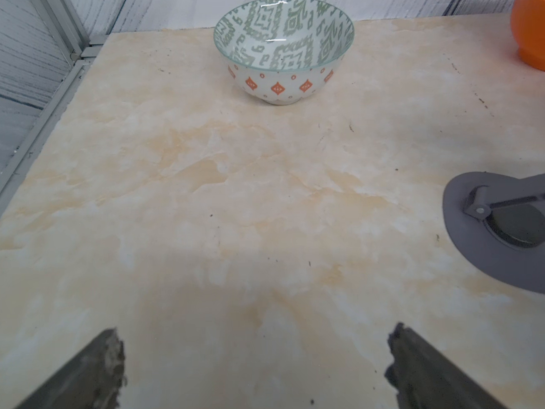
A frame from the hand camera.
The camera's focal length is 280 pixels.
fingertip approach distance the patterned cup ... 27.0 centimetres
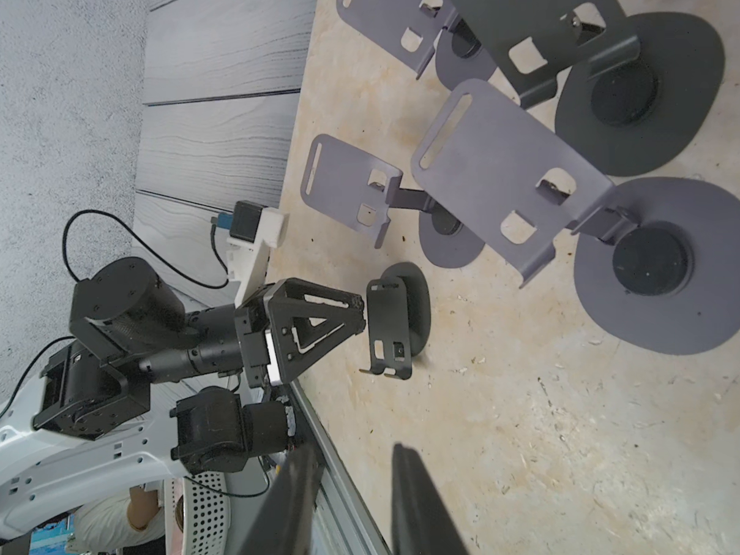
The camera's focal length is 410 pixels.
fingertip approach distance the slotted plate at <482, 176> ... 12.6 centimetres
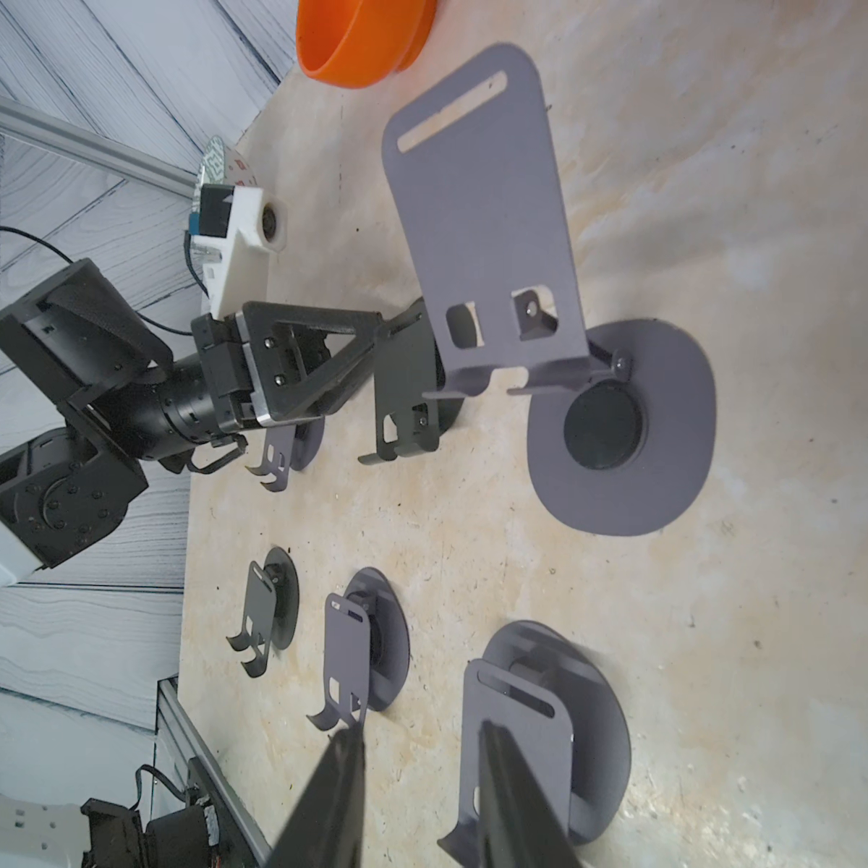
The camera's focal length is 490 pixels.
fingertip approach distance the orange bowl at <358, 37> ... 29.0 centimetres
